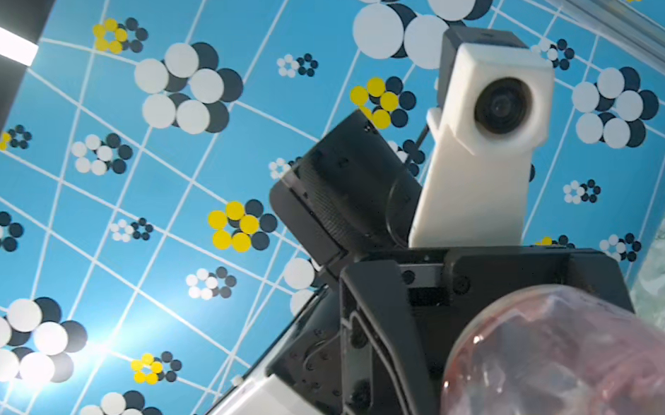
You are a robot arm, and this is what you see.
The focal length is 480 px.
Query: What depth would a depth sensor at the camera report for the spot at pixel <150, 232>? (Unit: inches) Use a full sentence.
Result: The photo places the spot at pixel <150, 232> at a depth of 32.7 inches.
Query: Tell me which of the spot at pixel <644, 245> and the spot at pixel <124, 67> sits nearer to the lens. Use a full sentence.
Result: The nearer to the camera, of the spot at pixel <644, 245> and the spot at pixel <124, 67>, is the spot at pixel <644, 245>.
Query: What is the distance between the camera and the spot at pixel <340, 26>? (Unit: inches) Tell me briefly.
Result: The spot at pixel <340, 26> sits 31.2 inches from the camera.
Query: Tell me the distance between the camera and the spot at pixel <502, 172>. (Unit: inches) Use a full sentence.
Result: The distance from the camera to the spot at pixel <502, 172> is 7.2 inches.
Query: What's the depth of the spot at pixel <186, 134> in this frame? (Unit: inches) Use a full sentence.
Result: In this image, the depth of the spot at pixel <186, 134> is roughly 32.4 inches.
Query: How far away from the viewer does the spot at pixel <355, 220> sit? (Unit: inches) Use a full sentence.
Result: The spot at pixel <355, 220> appears at a camera distance of 10.2 inches.
